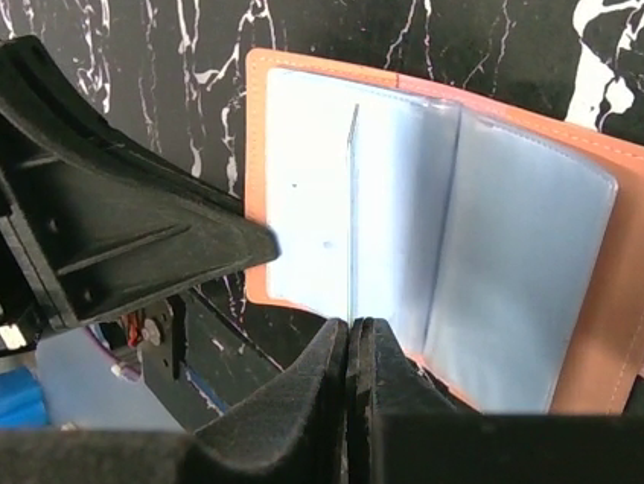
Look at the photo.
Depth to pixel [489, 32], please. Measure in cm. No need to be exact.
Somewhere near 17 centimetres.
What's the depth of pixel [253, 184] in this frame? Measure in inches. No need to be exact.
9 inches or so.
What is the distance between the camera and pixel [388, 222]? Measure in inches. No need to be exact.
Depth: 8 inches.
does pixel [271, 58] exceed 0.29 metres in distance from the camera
No.
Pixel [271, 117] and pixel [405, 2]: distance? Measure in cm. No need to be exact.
roughly 6 centimetres
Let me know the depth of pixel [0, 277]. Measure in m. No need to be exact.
Estimated at 0.22 metres.
